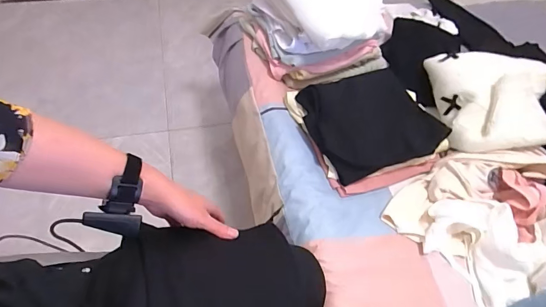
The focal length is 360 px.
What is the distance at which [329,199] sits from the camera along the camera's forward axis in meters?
0.67

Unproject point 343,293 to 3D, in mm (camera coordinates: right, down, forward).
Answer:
(110, 218, 570)

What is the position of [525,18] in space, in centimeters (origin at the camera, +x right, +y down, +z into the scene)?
(73.0, -39.2, 106.3)

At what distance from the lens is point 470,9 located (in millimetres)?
1079

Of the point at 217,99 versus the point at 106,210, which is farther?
the point at 217,99

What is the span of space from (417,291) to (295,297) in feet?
0.78

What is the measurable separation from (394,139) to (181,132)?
713 mm

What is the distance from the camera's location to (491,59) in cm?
76.6

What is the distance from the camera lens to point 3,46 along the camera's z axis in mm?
1630

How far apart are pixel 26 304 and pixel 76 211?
75.0 cm

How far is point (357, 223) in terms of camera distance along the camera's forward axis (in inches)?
25.77

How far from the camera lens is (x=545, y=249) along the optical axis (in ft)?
2.04

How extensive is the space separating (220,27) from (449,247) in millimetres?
755

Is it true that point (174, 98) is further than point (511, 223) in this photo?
Yes

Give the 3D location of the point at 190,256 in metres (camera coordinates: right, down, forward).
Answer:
(-0.108, 0.135, 0.475)

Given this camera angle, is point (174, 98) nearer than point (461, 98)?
No

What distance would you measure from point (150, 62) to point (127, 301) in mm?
1268

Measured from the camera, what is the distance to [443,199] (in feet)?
2.26

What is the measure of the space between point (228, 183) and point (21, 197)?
0.58m

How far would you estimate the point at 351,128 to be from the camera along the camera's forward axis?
72.8cm

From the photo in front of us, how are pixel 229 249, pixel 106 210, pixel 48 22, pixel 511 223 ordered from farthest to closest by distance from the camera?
pixel 48 22 → pixel 511 223 → pixel 229 249 → pixel 106 210

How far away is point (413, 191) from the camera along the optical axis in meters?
0.72

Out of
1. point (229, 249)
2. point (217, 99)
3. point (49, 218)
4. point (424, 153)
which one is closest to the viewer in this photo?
point (229, 249)
